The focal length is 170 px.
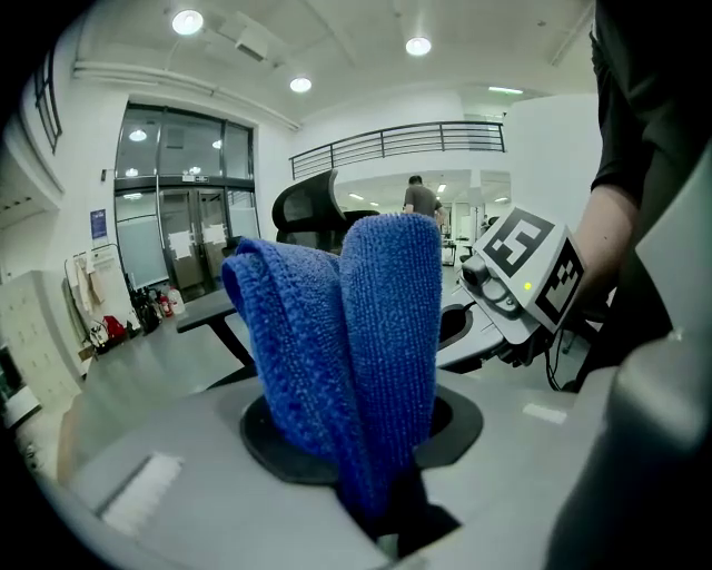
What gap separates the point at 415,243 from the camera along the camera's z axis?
0.103 metres

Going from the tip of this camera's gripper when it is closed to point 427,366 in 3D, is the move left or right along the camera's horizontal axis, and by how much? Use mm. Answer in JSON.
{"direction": "right", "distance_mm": 39}

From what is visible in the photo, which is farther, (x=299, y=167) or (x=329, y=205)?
(x=299, y=167)

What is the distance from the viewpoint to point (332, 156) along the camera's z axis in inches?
170.93

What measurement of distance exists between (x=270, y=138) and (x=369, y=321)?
638.1 centimetres

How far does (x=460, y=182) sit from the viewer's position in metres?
3.999

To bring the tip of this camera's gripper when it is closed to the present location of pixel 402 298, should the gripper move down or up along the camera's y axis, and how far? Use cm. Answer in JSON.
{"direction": "up", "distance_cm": 4.2}

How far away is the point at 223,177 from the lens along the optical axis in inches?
124.36

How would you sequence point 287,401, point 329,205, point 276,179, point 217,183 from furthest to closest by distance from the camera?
point 276,179
point 217,183
point 329,205
point 287,401

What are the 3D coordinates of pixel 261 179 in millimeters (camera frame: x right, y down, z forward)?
(-2789, -2929, 4031)

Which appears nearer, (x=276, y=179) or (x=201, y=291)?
(x=201, y=291)

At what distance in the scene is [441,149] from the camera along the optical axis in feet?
10.795

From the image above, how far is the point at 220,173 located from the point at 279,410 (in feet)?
17.863

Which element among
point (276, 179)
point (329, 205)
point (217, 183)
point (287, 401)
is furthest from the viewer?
point (276, 179)

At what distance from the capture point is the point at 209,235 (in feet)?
10.340

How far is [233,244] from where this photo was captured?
217.7cm

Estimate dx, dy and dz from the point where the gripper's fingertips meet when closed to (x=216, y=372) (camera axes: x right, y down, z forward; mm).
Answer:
(-1342, 809, 1068)

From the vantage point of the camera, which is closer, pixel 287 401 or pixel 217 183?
pixel 287 401

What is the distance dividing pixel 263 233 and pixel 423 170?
4761 millimetres

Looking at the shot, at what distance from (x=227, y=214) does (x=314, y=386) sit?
199.87 inches

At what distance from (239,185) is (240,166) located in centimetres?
64.1

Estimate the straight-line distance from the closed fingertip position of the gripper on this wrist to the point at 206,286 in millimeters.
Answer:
4769

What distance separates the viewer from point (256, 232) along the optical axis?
4.469 m

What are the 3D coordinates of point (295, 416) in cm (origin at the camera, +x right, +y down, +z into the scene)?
(-4.5, 9.8, 9.7)

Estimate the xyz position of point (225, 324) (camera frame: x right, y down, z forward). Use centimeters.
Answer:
(-52.4, 17.2, 54.8)

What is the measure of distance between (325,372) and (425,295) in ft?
0.271

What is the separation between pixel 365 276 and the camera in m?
0.104
